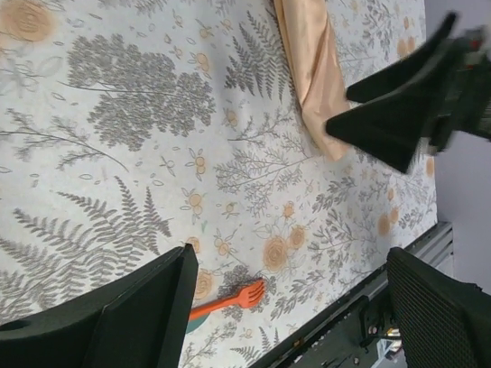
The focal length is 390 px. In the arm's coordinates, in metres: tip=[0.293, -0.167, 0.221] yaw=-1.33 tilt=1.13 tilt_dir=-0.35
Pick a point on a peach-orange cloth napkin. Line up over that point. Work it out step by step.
Peach-orange cloth napkin: at (307, 31)
Spot straight below the gripper: (76, 222)
Error right in the picture ≈ 0.239 m
Error up in the picture ≈ 0.208 m
Picture right, in the arm's axes = (cos(yaw), sin(yaw)) = (cos(-1.33), sin(-1.33)) = (0.238, -0.971)
Picture up, in the arm's axes = (-sin(yaw), cos(yaw)) = (0.971, 0.238)
Move = error right × picture right + error up × picture up = 0.239 × (0.238, -0.971) + 0.208 × (0.971, 0.238) = (0.259, -0.183) m
New position = tip + move = (0.293, -0.167) + (0.259, -0.183) = (0.552, -0.350) m
Length of the move = √(0.259² + (-0.183)²) = 0.317 m
Lined up to begin with (within 0.02 m)? 0.317 ≥ 0.02, so no
